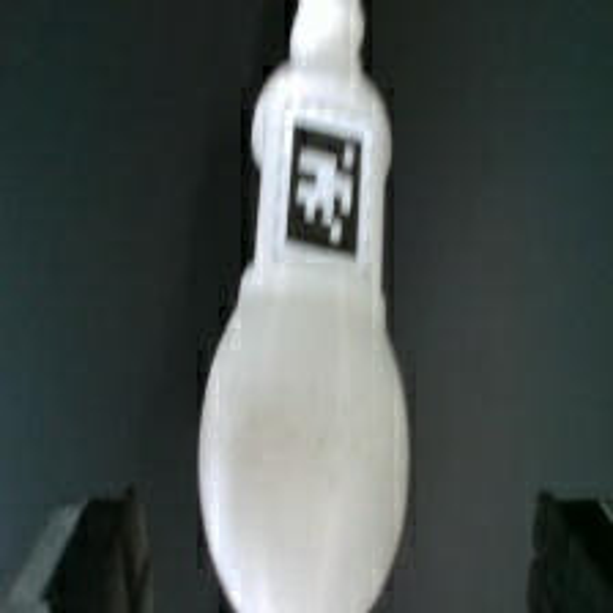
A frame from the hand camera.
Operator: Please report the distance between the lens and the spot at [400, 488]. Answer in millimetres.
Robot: It's 106 millimetres away.
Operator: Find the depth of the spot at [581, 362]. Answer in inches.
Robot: That's 6.9 inches.
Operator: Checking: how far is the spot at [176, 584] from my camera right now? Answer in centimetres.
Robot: Depth: 14.8 centimetres.
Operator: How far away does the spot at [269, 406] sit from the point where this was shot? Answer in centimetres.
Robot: 9.9 centimetres from the camera.
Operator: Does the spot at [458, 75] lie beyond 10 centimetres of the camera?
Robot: yes
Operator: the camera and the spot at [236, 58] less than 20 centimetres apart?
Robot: yes
